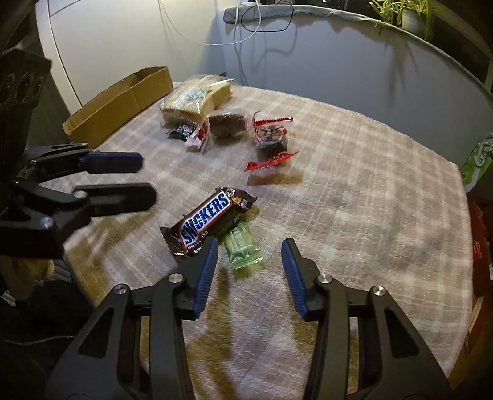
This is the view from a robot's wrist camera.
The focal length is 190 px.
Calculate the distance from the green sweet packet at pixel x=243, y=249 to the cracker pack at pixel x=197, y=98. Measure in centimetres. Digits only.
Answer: 22.4
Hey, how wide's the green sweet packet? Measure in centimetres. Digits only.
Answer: 2.3
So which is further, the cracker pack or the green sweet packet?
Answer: cracker pack
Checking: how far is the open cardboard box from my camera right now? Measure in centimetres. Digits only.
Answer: 27.5
